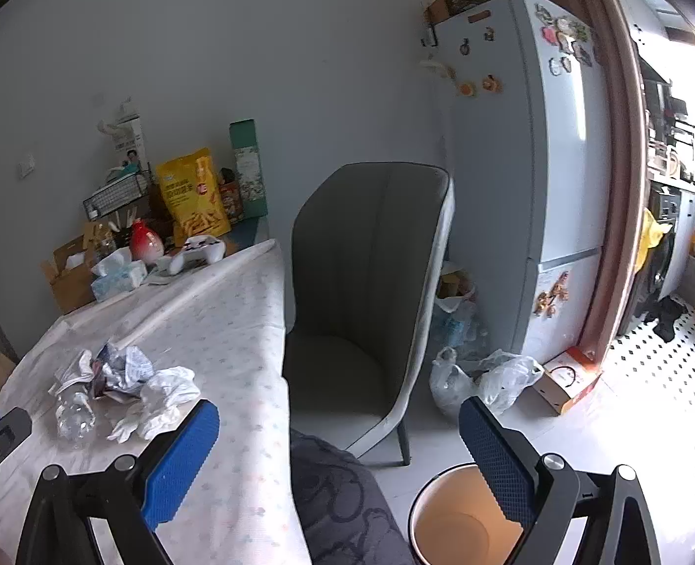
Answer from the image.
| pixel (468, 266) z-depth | 45.8 inches |
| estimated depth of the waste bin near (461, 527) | 19.2 inches |
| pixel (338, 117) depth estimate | 39.2 inches |
